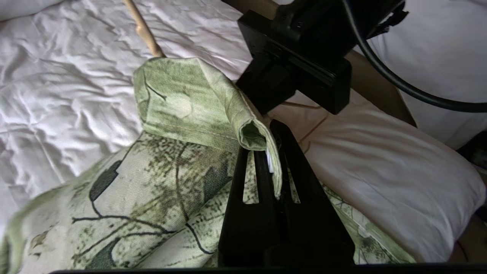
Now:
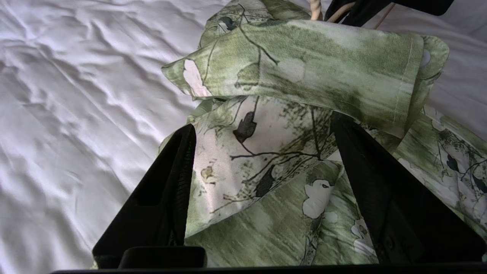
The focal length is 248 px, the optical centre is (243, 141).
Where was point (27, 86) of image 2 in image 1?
[16, 170]
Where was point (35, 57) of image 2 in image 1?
[31, 141]
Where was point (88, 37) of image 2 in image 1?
[76, 125]
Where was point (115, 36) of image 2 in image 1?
[97, 125]
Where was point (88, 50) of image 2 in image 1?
[74, 136]
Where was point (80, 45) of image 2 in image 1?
[68, 132]
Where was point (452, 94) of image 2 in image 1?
[386, 198]
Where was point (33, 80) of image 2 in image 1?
[22, 163]
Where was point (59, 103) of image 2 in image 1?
[37, 186]
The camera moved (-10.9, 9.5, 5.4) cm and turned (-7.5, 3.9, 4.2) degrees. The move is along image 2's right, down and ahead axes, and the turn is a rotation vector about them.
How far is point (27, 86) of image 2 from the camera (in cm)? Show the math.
In image 1: (16, 170)
Lens distortion: small
Corrected for the turn = (16, 170) rotated by (7.5, -3.9, -4.2) degrees = (-12, 156)
Parallax in y = 156 − 86 = 70 px
Pixels from centre = 156 − 141 = 15 px
Depth = (focal length × move down − pixels from centre × move ahead) / parallax = (248 × 9.5 − 15 × 5.4) / 70 = (2356 − 81) / 70 = 2275 / 70 = 32.5 cm
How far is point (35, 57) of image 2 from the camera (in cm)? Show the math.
In image 1: (31, 141)
Lens distortion: small
Corrected for the turn = (31, 141) rotated by (7.5, -3.9, -4.2) degrees = (-2, 125)
Parallax in y = 125 − 57 = 68 px
Pixels from centre = 125 − 141 = -16 px
Depth = (focal length × move down − pixels from centre × move ahead) / parallax = (248 × 9.5 − (-16) × 5.4) / 68 = (2356 − (-86.4)) / 68 = 2442.4 / 68 = 35.9 cm
